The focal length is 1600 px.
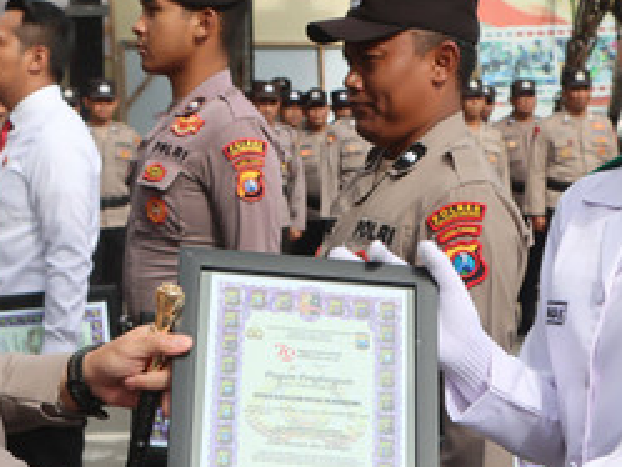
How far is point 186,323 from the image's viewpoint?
234 cm

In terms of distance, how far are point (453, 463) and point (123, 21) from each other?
853 inches

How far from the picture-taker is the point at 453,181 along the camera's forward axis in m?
3.22

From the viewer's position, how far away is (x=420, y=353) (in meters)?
2.42

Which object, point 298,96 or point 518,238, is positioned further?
point 298,96

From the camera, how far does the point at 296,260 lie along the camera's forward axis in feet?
7.90

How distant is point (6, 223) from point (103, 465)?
3.04 metres

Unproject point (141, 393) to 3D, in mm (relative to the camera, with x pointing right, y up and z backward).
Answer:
(-261, -246, -2447)

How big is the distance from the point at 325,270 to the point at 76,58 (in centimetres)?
1625

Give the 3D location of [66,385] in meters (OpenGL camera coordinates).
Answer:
(-0.39, -0.24, -2.52)

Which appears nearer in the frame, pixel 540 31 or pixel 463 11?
pixel 463 11

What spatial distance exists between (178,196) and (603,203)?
2164 millimetres

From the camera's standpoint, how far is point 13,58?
16.8 ft

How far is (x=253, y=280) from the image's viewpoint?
2.39m

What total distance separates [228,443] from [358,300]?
313 millimetres

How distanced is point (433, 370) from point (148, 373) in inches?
16.8

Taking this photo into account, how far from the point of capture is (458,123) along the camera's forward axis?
11.3 ft

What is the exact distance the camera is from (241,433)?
2.28 meters

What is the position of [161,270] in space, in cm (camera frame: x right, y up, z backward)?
(-41, -10, -441)

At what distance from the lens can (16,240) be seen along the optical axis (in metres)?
4.90

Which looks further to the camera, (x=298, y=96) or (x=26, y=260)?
(x=298, y=96)

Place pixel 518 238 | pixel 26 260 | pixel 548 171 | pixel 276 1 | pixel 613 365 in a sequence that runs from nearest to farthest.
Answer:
1. pixel 613 365
2. pixel 518 238
3. pixel 26 260
4. pixel 548 171
5. pixel 276 1

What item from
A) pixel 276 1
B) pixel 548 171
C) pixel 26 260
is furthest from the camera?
pixel 276 1
